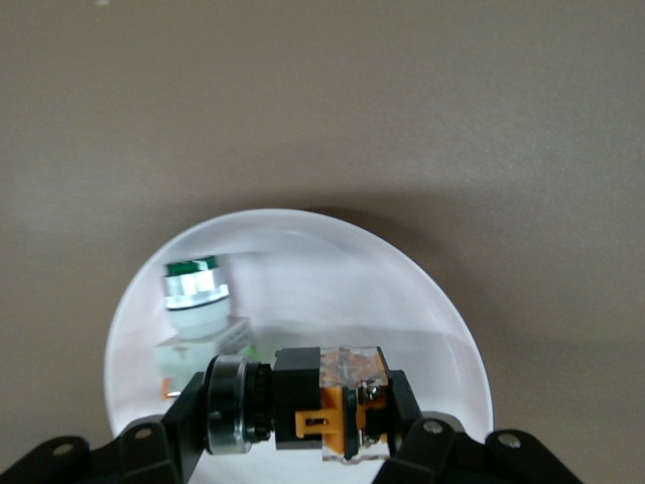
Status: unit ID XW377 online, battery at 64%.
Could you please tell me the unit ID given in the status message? The unit ID given is XW377.
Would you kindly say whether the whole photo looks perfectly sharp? No, the picture looks somewhat soft and grainy rather than perfectly sharp.
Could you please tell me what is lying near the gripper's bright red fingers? The gripper's fingers are actually black rather than bright red, and they are holding a component with black, clear and orange parts.
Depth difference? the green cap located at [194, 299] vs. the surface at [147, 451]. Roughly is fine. Roughly 7 centimeters.
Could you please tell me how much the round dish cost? I'm sorry, but the price can't be determined from this photo.
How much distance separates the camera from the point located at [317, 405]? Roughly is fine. Roughly 13 centimeters.
